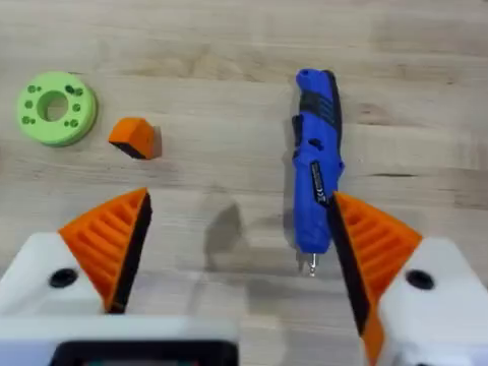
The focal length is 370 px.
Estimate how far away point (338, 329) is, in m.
0.406
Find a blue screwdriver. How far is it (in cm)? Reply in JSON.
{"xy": [318, 162], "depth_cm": 39.1}
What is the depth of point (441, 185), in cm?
42.4
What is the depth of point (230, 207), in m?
0.430
